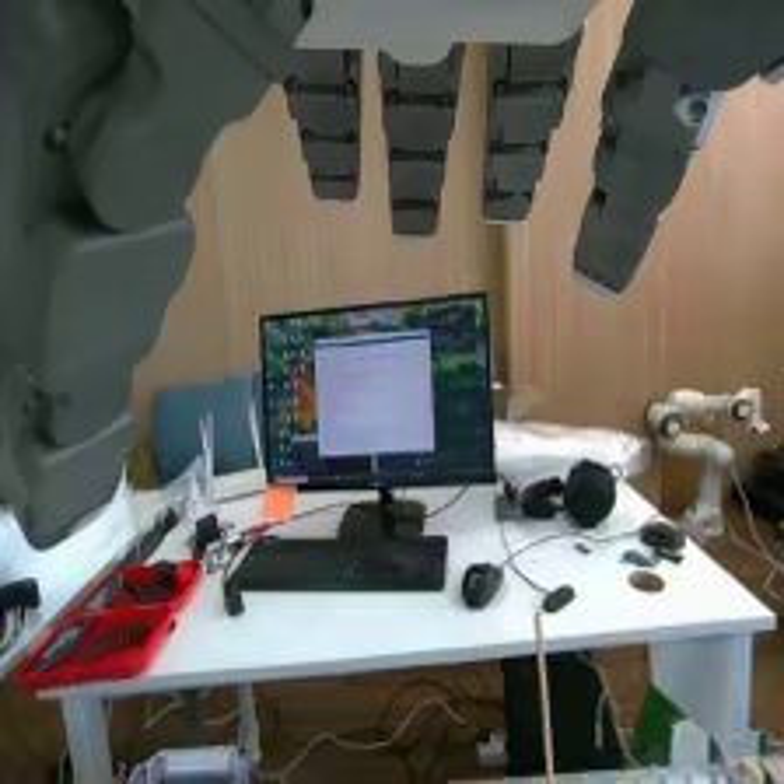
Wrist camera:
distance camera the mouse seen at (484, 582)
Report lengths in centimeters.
85.1
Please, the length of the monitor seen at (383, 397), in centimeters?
53.9
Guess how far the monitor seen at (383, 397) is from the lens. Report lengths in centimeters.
111.1
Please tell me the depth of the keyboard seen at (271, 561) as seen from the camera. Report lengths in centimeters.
102.8
